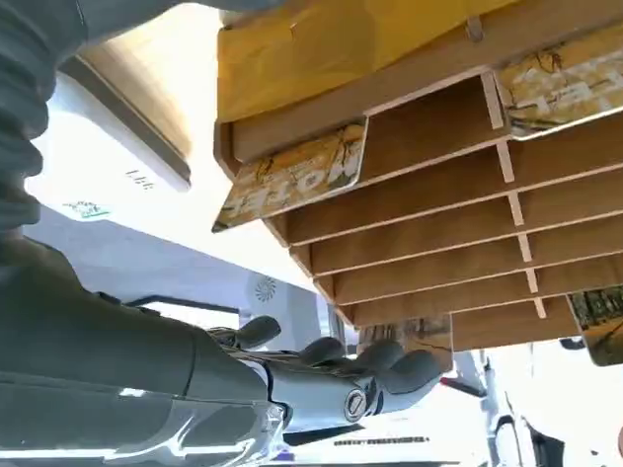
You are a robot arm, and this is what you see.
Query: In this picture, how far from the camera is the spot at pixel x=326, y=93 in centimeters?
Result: 15.4
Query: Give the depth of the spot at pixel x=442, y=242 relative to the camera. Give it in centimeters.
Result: 18.8
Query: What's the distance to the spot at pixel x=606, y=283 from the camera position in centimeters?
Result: 19.3
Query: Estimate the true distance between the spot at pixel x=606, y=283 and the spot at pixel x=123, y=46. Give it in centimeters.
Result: 25.0
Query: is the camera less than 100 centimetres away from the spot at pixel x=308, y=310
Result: no
